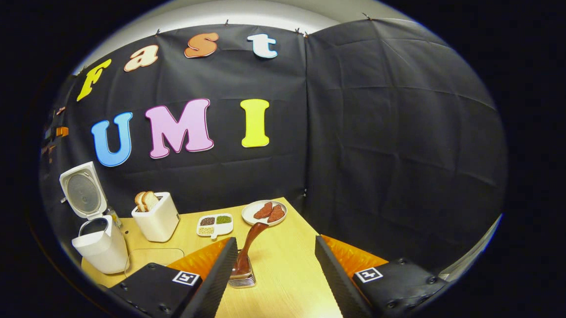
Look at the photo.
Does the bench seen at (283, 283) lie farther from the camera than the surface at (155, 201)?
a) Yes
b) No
b)
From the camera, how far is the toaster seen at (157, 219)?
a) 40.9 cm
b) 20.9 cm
a)
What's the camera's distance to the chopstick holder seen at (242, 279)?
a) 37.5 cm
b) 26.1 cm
b)
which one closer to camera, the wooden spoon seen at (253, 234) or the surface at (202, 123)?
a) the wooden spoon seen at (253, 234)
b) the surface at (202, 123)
a)
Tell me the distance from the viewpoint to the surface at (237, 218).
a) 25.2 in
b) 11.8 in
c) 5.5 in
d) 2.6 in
a)
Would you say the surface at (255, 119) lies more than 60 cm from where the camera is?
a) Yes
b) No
a)
